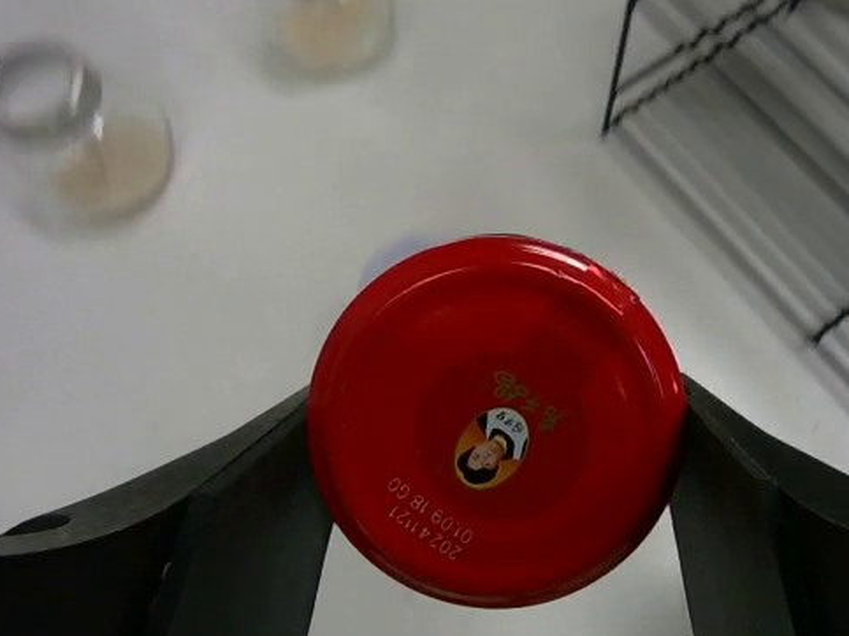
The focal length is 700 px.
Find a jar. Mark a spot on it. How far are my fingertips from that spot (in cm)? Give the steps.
Where the fingertips would meet: pixel (504, 390), depth ≈ 14.9 cm
Jar: pixel (87, 150), depth ≈ 44.2 cm
Forward = object depth - fingertip depth = 44.2 - 14.9 = 29.3 cm
Right of the fingertips ≈ -27.9 cm
Down from the fingertips ≈ -11.6 cm
Straight-line distance = √(forward² + right² + down²) = √(29.3² + (-27.9)² + (-11.6)²) = 42.1 cm
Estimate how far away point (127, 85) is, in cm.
53.9
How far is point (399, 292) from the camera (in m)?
0.117
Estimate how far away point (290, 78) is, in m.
0.541
